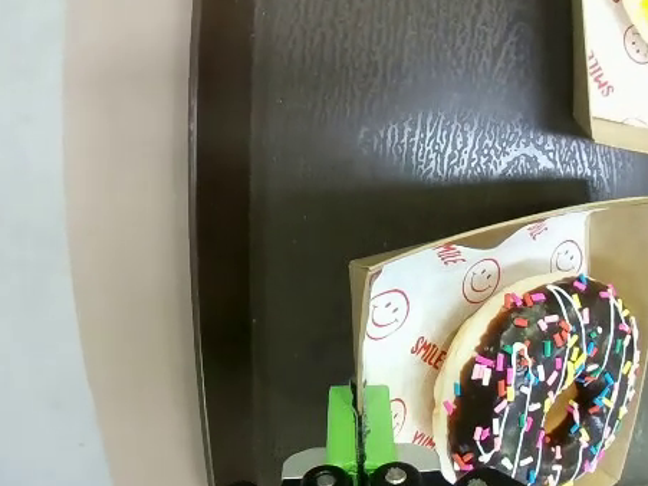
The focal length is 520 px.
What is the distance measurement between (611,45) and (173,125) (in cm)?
18.9

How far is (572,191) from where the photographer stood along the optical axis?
0.206 meters

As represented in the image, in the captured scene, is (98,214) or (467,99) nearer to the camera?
(467,99)

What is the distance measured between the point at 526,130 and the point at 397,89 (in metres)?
0.057

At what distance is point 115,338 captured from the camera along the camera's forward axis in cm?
23.5

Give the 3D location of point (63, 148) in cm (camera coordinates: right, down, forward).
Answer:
(-11.9, -4.3, 21.5)

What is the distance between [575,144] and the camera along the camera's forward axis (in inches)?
7.90

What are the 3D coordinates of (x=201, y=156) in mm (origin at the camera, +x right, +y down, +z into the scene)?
(-46, -33, 190)

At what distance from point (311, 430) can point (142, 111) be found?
16.5cm

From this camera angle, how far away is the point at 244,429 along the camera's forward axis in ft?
0.781

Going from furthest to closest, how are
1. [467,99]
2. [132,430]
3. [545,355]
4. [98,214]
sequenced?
[132,430]
[98,214]
[467,99]
[545,355]

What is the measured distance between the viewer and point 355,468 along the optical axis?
0.107m

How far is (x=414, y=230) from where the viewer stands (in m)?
0.214

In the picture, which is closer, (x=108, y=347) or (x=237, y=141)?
(x=237, y=141)

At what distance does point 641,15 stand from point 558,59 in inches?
1.66

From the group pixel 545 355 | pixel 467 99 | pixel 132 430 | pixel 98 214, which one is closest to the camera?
pixel 545 355

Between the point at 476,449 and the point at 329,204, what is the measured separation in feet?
0.365

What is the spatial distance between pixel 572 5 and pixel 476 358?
142mm

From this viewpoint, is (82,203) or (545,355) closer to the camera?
(545,355)

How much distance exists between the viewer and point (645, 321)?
0.182 metres

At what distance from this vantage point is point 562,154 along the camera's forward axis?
0.665 ft

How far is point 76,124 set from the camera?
212 mm

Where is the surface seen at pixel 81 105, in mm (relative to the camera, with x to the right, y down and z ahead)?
(-109, -61, 210)
